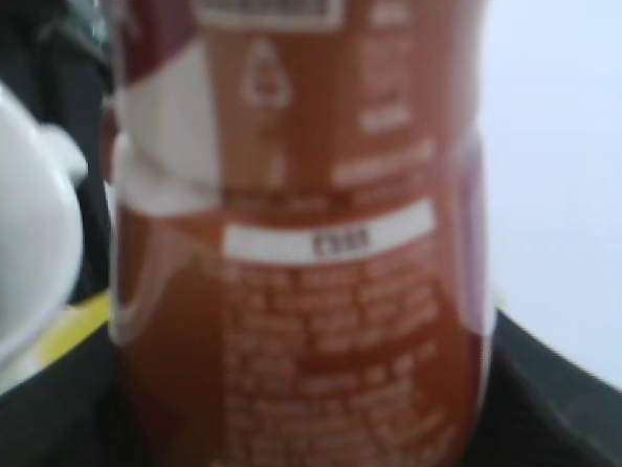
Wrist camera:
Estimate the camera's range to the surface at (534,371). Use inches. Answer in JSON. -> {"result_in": 3.2}
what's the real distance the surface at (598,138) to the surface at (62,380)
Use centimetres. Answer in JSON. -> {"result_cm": 44.7}
